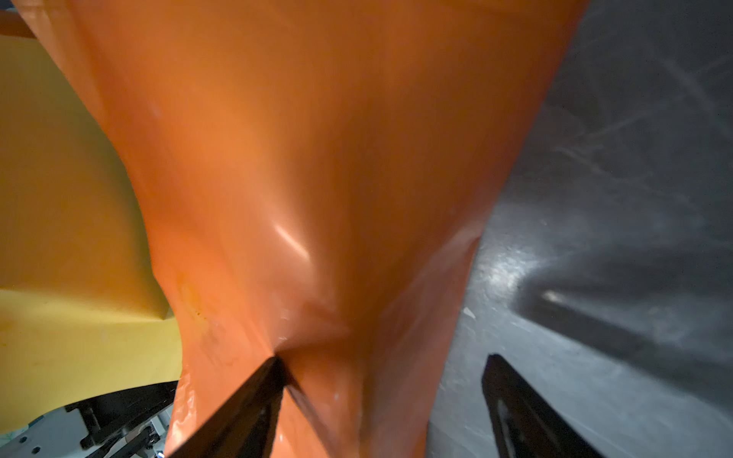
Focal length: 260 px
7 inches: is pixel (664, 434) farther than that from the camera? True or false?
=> false
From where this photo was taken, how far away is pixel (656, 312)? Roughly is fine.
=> 3 inches
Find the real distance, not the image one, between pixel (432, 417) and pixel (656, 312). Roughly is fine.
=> 5 inches
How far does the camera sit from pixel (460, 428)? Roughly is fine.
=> 6 inches
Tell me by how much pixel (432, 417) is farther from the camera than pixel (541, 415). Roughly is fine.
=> 4 inches
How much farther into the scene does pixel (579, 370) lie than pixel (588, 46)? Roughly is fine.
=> 1 inch
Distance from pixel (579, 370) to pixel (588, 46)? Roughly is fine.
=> 4 inches
